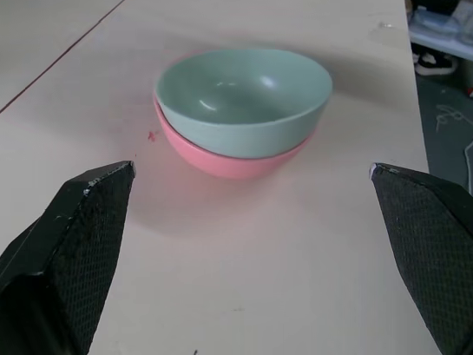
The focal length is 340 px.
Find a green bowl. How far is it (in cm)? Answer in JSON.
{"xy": [241, 103], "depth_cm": 31.0}
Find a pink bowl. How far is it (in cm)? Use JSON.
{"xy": [220, 166], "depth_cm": 22.9}
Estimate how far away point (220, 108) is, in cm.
30.8
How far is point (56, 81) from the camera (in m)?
0.31
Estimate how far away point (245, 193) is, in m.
0.26
